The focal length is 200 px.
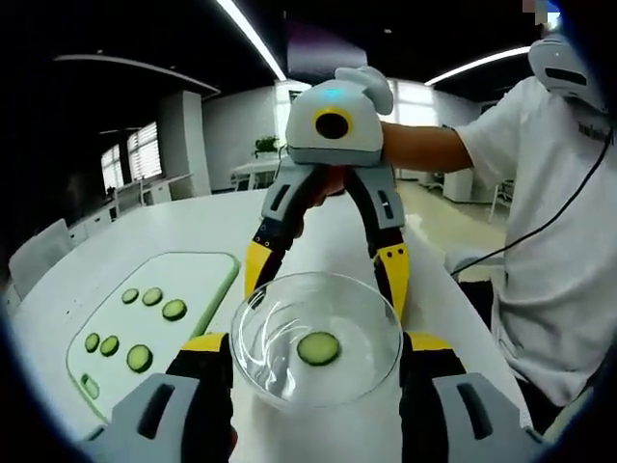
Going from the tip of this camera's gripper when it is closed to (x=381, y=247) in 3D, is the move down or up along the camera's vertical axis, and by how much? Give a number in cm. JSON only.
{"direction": "up", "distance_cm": 4.2}

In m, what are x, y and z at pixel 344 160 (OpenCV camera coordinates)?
(0.024, -0.060, 0.157)

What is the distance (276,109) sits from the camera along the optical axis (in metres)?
3.880

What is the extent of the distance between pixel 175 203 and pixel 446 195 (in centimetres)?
379.8

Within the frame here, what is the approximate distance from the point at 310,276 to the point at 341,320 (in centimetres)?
4.4

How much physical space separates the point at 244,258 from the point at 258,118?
4702 mm

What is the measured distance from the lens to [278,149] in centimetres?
257.2

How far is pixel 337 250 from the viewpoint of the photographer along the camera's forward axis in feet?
0.959

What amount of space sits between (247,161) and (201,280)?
4.715 m

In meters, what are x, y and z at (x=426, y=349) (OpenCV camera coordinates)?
(0.054, 0.055, 0.076)

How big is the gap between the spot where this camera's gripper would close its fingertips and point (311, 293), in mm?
26

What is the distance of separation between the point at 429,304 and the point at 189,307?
0.253m

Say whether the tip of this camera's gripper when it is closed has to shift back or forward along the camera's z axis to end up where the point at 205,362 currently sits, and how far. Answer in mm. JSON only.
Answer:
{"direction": "back", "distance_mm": 56}

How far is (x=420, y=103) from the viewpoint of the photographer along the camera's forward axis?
3596 mm

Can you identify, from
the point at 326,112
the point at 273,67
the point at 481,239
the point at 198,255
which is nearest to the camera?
the point at 326,112

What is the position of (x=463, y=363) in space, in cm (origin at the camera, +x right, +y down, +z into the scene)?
(11.9, 10.2, 10.5)

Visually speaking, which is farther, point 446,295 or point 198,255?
point 198,255

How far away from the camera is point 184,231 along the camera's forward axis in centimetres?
40.9

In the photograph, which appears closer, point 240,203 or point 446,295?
point 446,295

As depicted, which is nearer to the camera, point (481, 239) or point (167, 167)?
point (481, 239)

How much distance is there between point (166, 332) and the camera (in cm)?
14.5

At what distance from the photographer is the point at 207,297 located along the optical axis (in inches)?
7.76

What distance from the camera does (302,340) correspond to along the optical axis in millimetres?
143

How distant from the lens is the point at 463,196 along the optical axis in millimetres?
2781

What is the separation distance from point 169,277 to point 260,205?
13.32 inches

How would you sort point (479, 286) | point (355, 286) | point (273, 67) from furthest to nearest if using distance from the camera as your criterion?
point (273, 67)
point (479, 286)
point (355, 286)

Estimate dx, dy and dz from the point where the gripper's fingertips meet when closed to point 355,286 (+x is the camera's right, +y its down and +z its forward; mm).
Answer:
(31, -13, 16)
